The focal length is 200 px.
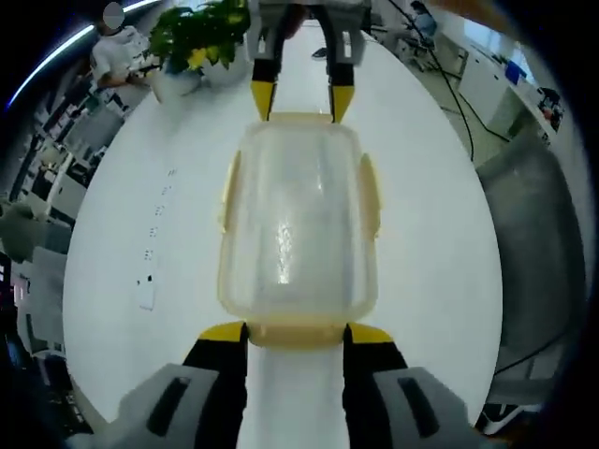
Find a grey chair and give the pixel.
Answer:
[538, 243]

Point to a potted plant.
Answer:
[198,33]

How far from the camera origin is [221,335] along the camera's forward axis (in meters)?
0.09

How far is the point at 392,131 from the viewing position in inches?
11.67

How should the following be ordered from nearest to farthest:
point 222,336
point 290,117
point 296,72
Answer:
point 222,336
point 290,117
point 296,72

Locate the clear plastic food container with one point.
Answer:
(298, 224)

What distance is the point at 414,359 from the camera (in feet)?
0.58

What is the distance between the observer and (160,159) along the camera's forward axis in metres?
0.36

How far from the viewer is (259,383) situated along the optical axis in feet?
0.63

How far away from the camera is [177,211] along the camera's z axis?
11.65 inches

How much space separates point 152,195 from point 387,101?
541mm

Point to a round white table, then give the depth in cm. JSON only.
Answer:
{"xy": [131, 215], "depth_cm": 31.9}

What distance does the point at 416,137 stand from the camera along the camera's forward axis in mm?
286

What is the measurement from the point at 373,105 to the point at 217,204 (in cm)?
36.3

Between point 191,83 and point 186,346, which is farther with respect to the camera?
point 191,83

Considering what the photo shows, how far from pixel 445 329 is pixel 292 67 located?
69.1 cm

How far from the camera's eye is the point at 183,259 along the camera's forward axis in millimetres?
263

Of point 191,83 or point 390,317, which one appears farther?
point 191,83

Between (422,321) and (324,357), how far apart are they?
130mm

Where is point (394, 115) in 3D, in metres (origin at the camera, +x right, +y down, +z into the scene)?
(0.197, -0.235, 0.312)

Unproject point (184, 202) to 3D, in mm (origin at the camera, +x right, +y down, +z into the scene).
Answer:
(-193, -51, 300)

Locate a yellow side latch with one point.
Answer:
[227, 191]
